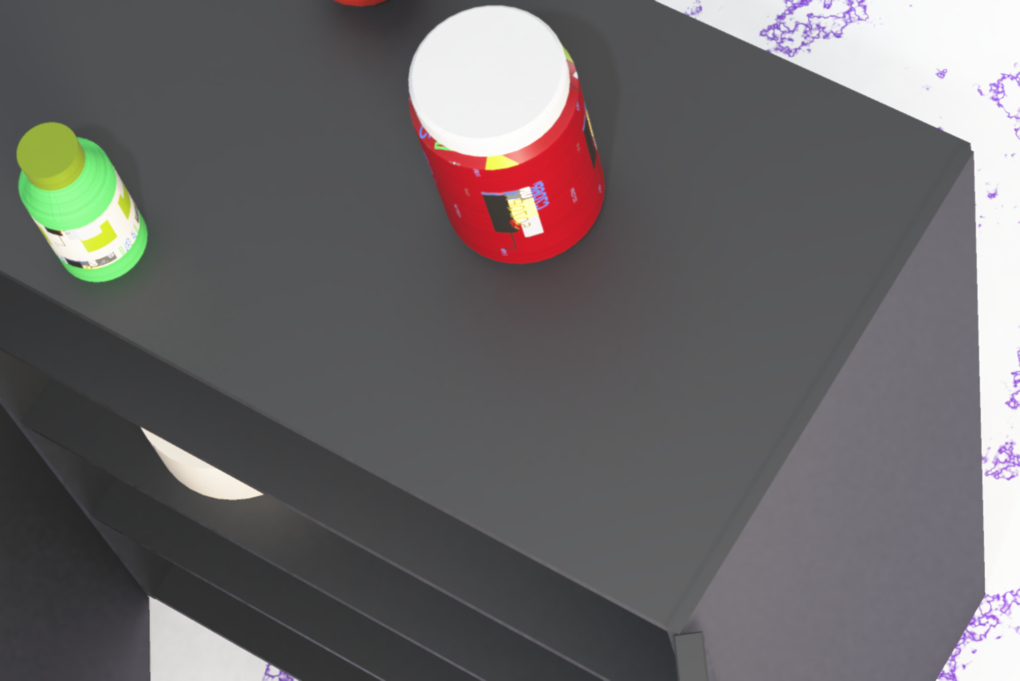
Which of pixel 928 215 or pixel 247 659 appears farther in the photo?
pixel 247 659

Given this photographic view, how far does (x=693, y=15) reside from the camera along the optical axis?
2221 millimetres

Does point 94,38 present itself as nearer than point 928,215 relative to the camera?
No

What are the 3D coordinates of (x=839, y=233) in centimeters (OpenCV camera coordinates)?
(15.9, -5.2, 142.6)

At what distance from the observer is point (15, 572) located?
5.795 feet

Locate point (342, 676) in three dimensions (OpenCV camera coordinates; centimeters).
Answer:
(-11.5, 23.1, 203.4)

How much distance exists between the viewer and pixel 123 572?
2.021 meters

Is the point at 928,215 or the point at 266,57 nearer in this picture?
the point at 928,215

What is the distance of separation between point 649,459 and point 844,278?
0.425 ft

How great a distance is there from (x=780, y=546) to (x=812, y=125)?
20.7 cm

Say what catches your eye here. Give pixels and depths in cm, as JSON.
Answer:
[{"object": "jar", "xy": [506, 134], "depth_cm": 133.6}]

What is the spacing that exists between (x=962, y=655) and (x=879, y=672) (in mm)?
200

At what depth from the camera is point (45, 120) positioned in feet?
4.997

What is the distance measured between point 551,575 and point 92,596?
493mm

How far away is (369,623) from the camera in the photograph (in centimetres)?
188.0

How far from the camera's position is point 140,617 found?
2.053m

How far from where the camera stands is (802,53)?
2193mm

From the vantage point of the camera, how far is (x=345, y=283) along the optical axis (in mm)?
1456
